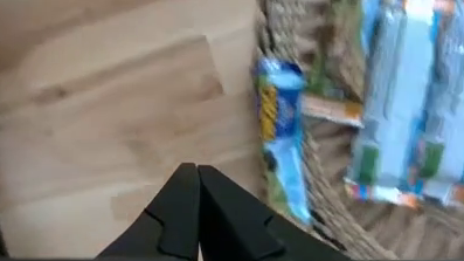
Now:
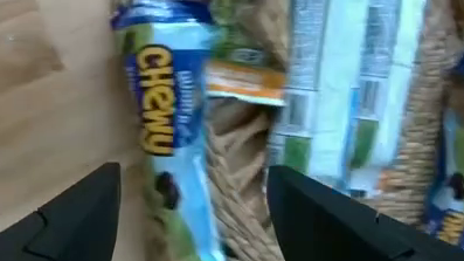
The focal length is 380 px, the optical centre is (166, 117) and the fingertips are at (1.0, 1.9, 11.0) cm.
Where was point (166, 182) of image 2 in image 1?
[269, 157]
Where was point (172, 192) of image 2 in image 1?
[272, 162]
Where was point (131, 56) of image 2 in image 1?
[258, 90]
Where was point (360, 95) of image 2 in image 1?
[430, 125]
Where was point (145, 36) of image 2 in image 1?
[265, 81]
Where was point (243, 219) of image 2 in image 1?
[330, 198]
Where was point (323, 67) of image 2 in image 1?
[393, 103]
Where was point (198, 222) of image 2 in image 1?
[290, 187]
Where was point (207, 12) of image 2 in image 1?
[299, 68]
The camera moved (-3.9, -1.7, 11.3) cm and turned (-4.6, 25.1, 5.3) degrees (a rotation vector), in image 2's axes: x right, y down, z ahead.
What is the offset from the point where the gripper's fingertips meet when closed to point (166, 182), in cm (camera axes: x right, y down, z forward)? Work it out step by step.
Match in image 1: (269, 157)
Lens distortion: small
Without the rotation = (269, 157) rotated by (4.6, -25.1, -5.3) degrees = (101, 124)
Shift in x = 101 - 166 = -65 px
Pixels from centre = 101 - 166 = -65 px
Depth = (focal length * move right - pixels from centre * move ahead) / shift = (380 * (-3.9) - (-65) * 11.3) / (-65) = (-1482 - (-734.5)) / (-65) = -747.5 / (-65) = 11.5 cm
Right of the camera = (x - centre x) * depth / focal length = (166 - 166) * 11.5 / 380 = 0.0 cm
Down from the camera = (y - centre y) * depth / focal length = (182 - 117) * 11.5 / 380 = 2.0 cm
Offset = (right, down, depth) - fingertips = (0.0, 2.0, 11.5) - (1.0, 1.9, 11.0) = (-1.0, 0.1, 0.5) cm
Is that point where the fingertips would close? yes
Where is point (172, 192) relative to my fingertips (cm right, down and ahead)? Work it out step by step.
Match in image 1: (272, 162)
Lens distortion: small
Without the rotation = (272, 162) rotated by (4.6, -25.1, -5.3) degrees = (105, 128)
Shift in x = 105 - 172 = -67 px
Pixels from centre = 105 - 166 = -61 px
Depth = (focal length * move right - pixels from centre * move ahead) / shift = (380 * (-3.9) - (-61) * 11.3) / (-67) = (-1482 - (-689.3)) / (-67) = -792.7 / (-67) = 11.8 cm
Right of the camera = (x - centre x) * depth / focal length = (172 - 166) * 11.8 / 380 = 0.2 cm
Down from the camera = (y - centre y) * depth / focal length = (192 - 117) * 11.8 / 380 = 2.3 cm
Offset = (right, down, depth) - fingertips = (0.2, 2.3, 11.8) - (1.0, 1.9, 11.0) = (-0.8, 0.4, 0.8) cm
Is that point where the fingertips would close? maybe
